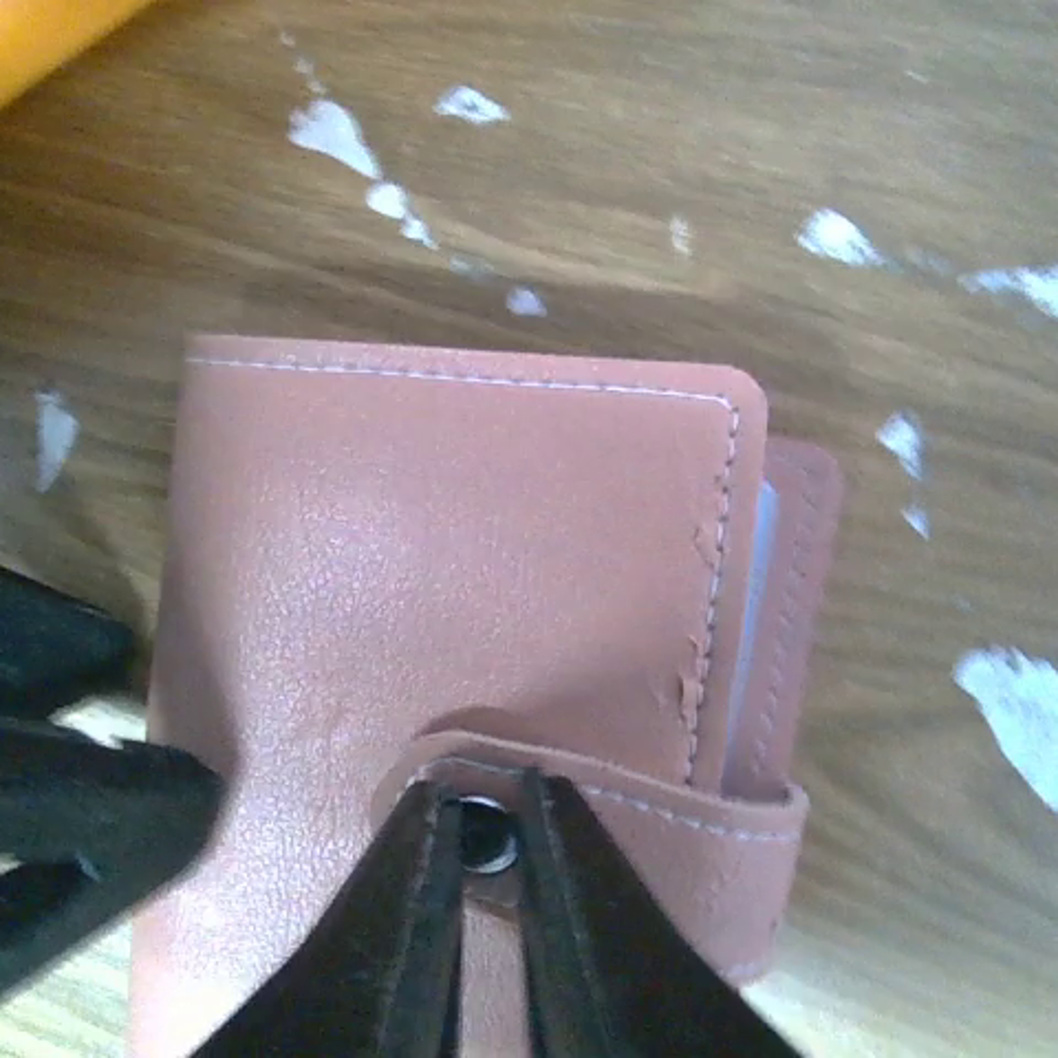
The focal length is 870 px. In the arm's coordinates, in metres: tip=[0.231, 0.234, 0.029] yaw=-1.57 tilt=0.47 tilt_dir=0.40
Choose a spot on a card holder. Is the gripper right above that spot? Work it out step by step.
Card holder: pixel (468, 567)
Going straight down, the gripper lands at: (492, 828)
Offset right in the image ≈ -0.001 m
Offset up in the image ≈ 0.030 m
Image right, in the arm's axes = (cos(yaw), sin(yaw)) = (cos(-1.57), sin(-1.57)) = (0.001, -1.000)
Image up, in the arm's axes = (-sin(yaw), cos(yaw)) = (1.000, 0.001)
Move = offset right × image right + offset up × image up = -0.001 × (0.001, -1.000) + 0.030 × (1.000, 0.001) = (0.030, 0.001) m
Target = tip + move = (0.231, 0.234) + (0.030, 0.001) = (0.261, 0.235) m
Distance to move = √(0.030² + 0.001²) = 0.030 m
Lined up (within 0.02 m)? 0.030 ≥ 0.02, so no
